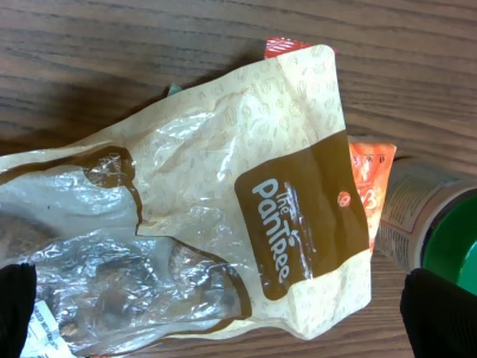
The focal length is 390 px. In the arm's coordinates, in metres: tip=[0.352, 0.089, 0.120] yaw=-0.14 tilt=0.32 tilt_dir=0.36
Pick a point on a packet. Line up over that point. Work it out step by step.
Packet: pixel (182, 219)
Going straight down, the gripper lands at: (171, 178)
Offset right in the image ≈ 0.005 m
Offset up in the image ≈ -0.020 m
Image right, in the arm's axes = (cos(yaw), sin(yaw)) = (cos(-0.14), sin(-0.14)) = (0.990, -0.140)
Image up, in the arm's axes = (-sin(yaw), cos(yaw)) = (0.140, 0.990)
Move = offset right × image right + offset up × image up = 0.005 × (0.990, -0.140) + (-0.020) × (0.140, 0.990) = (0.002, -0.021) m
New position = tip + move = (0.352, 0.089) + (0.002, -0.021) = (0.354, 0.068) m
Length of the move = √(0.002² + (-0.021)²) = 0.021 m
Lined up to begin with (within 0.02 m)? 0.021 ≥ 0.02, so no
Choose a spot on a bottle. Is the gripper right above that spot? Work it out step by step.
Bottle: pixel (462, 230)
Going straight down, the gripper lands at: (171, 178)
Offset right in the image ≈ 0.133 m
Offset up in the image ≈ -0.029 m
Image right, in the arm's axes = (cos(yaw), sin(yaw)) = (cos(-0.14), sin(-0.14)) = (0.990, -0.140)
Image up, in the arm's axes = (-sin(yaw), cos(yaw)) = (0.140, 0.990)
Move = offset right × image right + offset up × image up = 0.133 × (0.990, -0.140) + (-0.029) × (0.140, 0.990) = (0.128, -0.047) m
New position = tip + move = (0.352, 0.089) + (0.128, -0.047) = (0.480, 0.042) m
Length of the move = √(0.128² + (-0.047)²) = 0.136 m
Lined up (within 0.02 m)? 0.136 ≥ 0.02, so no
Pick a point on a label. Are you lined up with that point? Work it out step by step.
Label: pixel (301, 205)
Going straight down, the gripper lands at: (171, 178)
Offset right in the image ≈ 0.060 m
Offset up in the image ≈ -0.018 m
Image right, in the arm's axes = (cos(yaw), sin(yaw)) = (cos(-0.14), sin(-0.14)) = (0.990, -0.140)
Image up, in the arm's axes = (-sin(yaw), cos(yaw)) = (0.140, 0.990)
Move = offset right × image right + offset up × image up = 0.060 × (0.990, -0.140) + (-0.018) × (0.140, 0.990) = (0.057, -0.026) m
New position = tip + move = (0.352, 0.089) + (0.057, -0.026) = (0.409, 0.063) m
Length of the move = √(0.057² + (-0.026)²) = 0.063 m
Lined up (within 0.02 m)? 0.063 ≥ 0.02, so no
